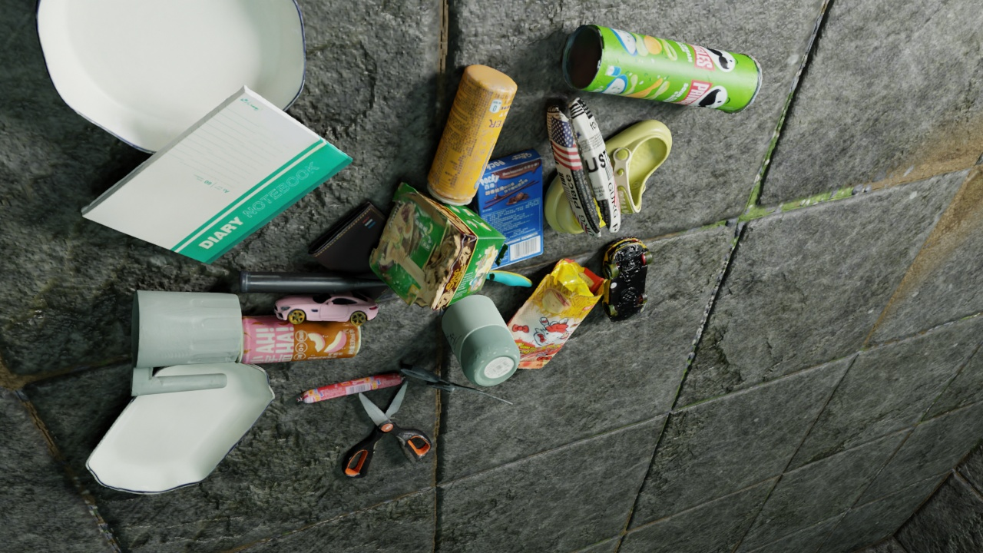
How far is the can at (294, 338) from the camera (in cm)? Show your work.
Edge pixels: (243, 339), (361, 339)
Physical size across the view ≈ 14.5 cm
Apparent size = 361 − 243 = 118 px
Focal length ≈ 700 px
Distance from the camera = focal length × physical size / apparent size = 700 × 14.5 / 118 = 86.0 cm
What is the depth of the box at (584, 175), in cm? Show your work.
Edge pixels: (565, 103), (599, 235)
Physical size across the view ≈ 15.8 cm
Apparent size = √((599 − 565)² + (235 − 103)²) = 136 px
Distance from the camera = focal length × physical size / apparent size = 700 × 15.8 / 136 = 81.3 cm
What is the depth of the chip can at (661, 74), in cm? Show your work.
Edge pixels: (562, 54), (761, 83)
Physical size across the view ≈ 22.8 cm
Apparent size = √((761 − 562)² + (83 − 54)²) = 201 px
Distance from the camera = focal length × physical size / apparent size = 700 × 22.8 / 201 = 79.4 cm
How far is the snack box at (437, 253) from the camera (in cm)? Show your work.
Edge pixels: (381, 234), (487, 276)
Physical size across the view ≈ 13.3 cm
Apparent size = √((487 − 381)² + (276 − 234)²) = 114 px
Distance from the camera = focal length × physical size / apparent size = 700 × 13.3 / 114 = 81.7 cm
